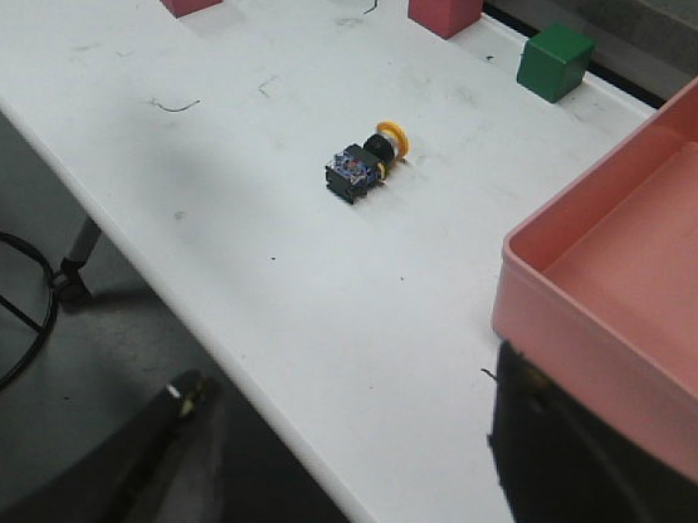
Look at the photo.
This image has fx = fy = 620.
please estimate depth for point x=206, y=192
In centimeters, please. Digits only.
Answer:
54.6
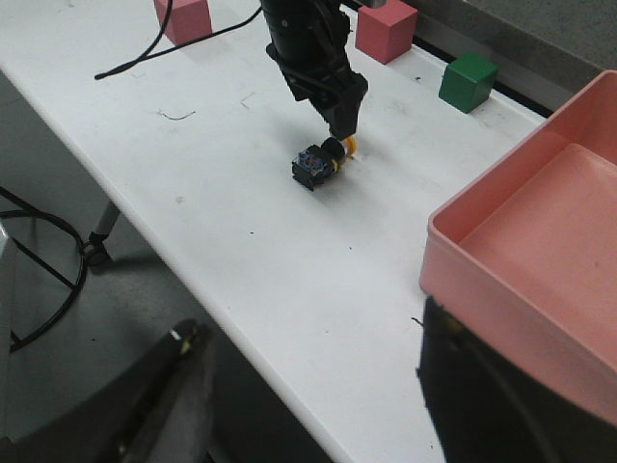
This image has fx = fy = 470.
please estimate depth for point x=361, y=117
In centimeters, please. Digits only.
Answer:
62.0
